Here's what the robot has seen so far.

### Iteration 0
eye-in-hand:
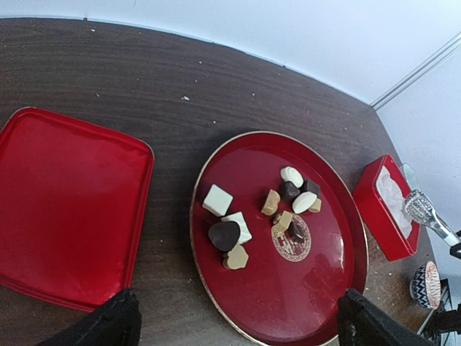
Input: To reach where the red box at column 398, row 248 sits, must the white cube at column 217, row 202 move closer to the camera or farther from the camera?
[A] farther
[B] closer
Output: A

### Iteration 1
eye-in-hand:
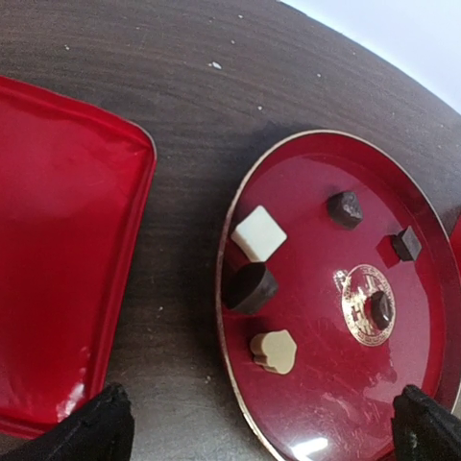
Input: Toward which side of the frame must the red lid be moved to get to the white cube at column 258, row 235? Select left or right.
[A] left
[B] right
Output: B
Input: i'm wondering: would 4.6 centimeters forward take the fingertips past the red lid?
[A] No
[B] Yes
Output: A
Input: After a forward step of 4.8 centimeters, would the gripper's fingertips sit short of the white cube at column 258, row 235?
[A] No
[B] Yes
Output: B
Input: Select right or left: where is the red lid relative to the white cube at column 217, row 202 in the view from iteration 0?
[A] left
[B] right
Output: A
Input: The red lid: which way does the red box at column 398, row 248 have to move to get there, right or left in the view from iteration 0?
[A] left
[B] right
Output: A
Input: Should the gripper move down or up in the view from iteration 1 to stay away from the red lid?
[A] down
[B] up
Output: A
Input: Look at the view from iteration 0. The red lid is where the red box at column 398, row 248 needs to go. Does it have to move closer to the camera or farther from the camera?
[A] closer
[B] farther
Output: A
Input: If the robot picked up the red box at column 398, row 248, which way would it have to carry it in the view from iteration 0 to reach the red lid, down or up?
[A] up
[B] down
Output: A
